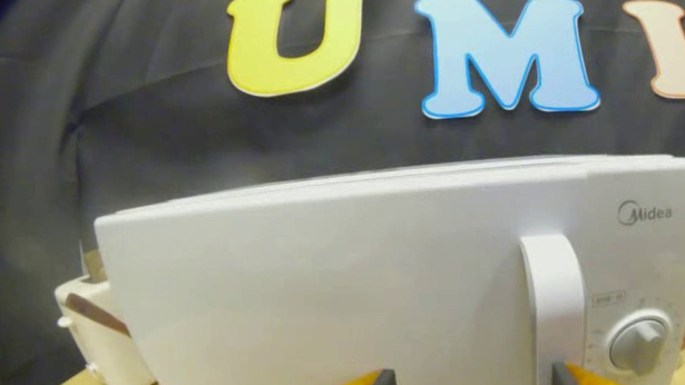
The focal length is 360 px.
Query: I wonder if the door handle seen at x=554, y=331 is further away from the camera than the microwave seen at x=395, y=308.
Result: No.
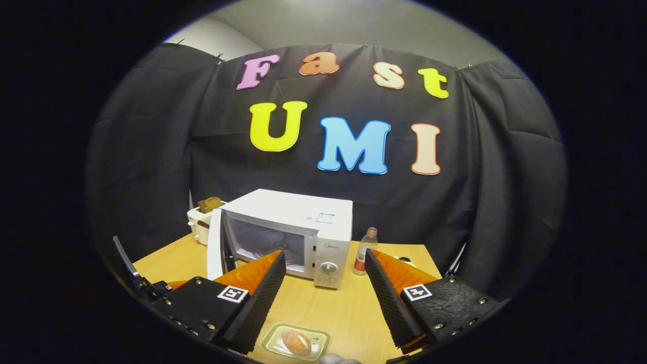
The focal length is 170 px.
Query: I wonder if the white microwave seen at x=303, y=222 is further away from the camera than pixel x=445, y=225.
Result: No.
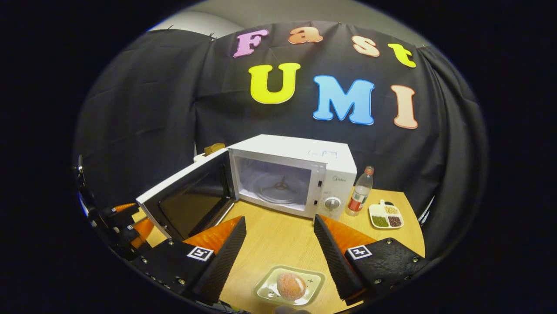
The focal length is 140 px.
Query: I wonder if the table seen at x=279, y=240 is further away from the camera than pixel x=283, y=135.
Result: No.
